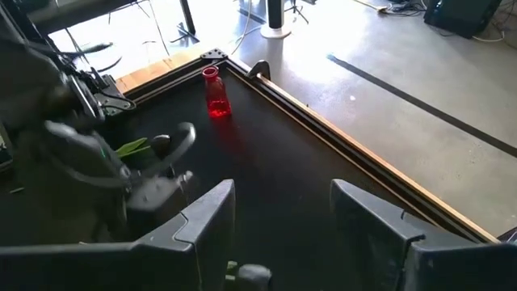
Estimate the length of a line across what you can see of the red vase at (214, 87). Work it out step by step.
Physical span ≈ 11.4 cm
Endpoints: (210, 66), (220, 115)
Apparent span = √((220 - 210)² + (115 - 66)²) = 50 px
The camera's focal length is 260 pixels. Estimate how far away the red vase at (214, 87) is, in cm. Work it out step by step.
Depth = focal length · physical span / apparent span = 260 · 11.4 / 50 = 59.3 cm
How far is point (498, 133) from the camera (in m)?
1.61
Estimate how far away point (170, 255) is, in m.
0.04
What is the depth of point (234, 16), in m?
2.94
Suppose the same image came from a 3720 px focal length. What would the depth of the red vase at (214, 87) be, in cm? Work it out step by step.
Depth = focal length · physical span / apparent span = 3720 · 11.4 / 50 = 848.2 cm
